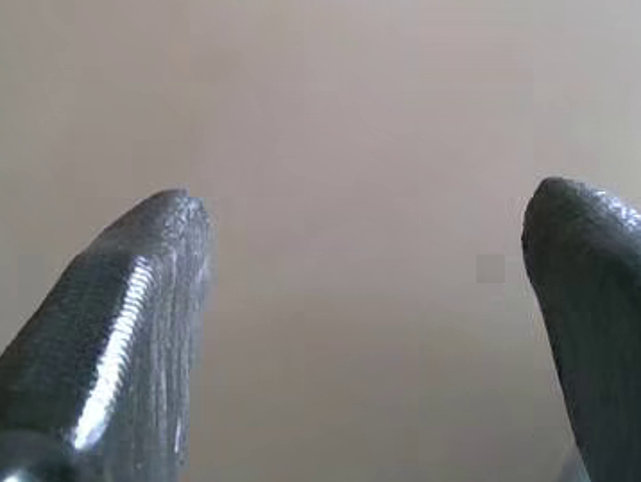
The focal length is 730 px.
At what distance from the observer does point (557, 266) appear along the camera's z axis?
0.09 m

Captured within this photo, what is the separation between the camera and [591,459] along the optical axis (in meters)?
0.09

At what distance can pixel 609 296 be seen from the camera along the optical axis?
0.08 meters

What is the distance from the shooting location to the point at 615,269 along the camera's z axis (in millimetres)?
77

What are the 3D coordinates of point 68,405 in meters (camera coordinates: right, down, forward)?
(-0.021, 0.013, 0.061)

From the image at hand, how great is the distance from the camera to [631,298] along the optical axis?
7.4 centimetres

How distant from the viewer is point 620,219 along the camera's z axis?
86mm

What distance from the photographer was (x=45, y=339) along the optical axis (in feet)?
0.22

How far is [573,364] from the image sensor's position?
8.8cm

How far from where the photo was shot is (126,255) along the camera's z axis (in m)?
0.08
